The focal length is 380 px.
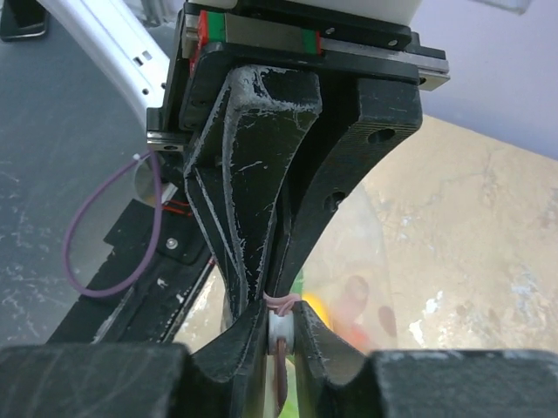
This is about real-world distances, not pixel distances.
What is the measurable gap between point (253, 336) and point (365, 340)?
371 mm

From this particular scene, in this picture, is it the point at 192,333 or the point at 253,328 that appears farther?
the point at 192,333

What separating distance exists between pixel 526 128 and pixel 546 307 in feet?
0.876

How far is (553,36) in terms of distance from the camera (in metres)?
0.444

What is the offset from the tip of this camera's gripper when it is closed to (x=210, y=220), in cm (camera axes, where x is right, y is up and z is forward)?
(-3.1, 3.3, 2.5)

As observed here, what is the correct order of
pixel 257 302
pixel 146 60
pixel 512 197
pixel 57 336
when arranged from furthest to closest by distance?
pixel 512 197 → pixel 57 336 → pixel 146 60 → pixel 257 302

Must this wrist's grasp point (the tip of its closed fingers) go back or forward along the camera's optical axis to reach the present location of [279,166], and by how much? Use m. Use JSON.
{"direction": "back", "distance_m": 0.036}

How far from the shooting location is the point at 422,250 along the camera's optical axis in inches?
18.79

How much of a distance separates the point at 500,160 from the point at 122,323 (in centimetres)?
55.1

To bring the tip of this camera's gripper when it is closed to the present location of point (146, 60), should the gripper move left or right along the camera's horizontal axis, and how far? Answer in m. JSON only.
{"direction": "left", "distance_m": 0.122}

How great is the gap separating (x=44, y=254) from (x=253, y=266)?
425mm

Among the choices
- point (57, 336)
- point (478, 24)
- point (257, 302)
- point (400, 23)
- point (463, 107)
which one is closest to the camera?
point (400, 23)

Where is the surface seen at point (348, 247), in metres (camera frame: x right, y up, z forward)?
(0.089, -0.050, 0.486)

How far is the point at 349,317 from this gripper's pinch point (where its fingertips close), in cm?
32.4

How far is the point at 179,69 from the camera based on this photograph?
118 millimetres

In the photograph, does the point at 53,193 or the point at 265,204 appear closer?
the point at 265,204

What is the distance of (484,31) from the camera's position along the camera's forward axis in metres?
0.474

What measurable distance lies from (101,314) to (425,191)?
43.8cm

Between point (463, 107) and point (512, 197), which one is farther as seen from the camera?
point (463, 107)

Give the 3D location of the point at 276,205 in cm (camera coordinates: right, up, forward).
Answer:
(-0.1, 0.1, 13.5)

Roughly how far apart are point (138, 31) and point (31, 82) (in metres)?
0.354

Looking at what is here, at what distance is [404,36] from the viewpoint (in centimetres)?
10.5

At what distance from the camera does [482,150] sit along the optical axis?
55.3 cm

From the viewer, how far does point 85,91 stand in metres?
0.585

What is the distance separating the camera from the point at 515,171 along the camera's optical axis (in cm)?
53.6

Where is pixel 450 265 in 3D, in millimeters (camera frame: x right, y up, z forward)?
(215, -71, 468)

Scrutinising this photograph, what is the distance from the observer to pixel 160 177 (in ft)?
1.654
